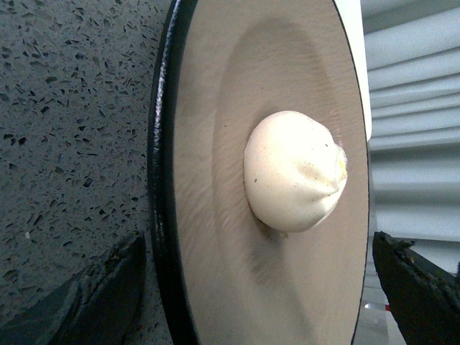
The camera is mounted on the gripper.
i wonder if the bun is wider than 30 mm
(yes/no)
Yes.
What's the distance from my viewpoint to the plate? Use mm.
82 mm.
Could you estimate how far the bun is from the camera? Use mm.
112 mm.
